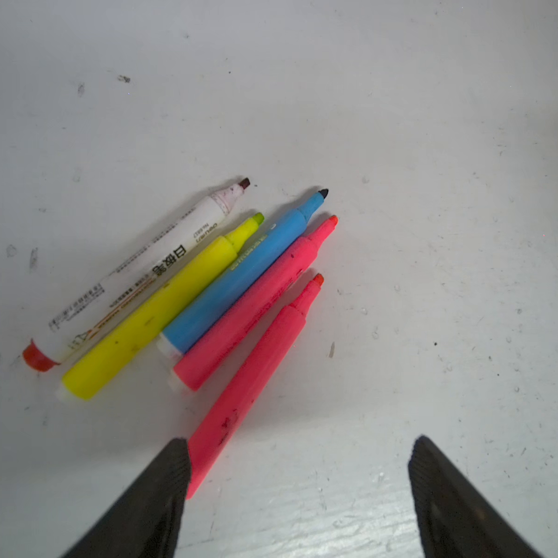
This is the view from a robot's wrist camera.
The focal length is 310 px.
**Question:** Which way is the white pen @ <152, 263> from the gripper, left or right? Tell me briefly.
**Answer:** Going by the photo, left.

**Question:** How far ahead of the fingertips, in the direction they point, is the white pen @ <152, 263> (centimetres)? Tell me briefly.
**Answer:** That'd be 7.9 cm.

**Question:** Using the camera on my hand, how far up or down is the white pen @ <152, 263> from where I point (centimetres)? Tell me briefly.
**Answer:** 2.2 cm up.

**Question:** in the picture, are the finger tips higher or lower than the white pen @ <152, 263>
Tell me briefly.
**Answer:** In the picture, the finger tips appear lower than the white pen @ <152, 263>.

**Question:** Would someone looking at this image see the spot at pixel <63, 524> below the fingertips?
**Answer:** Yes.

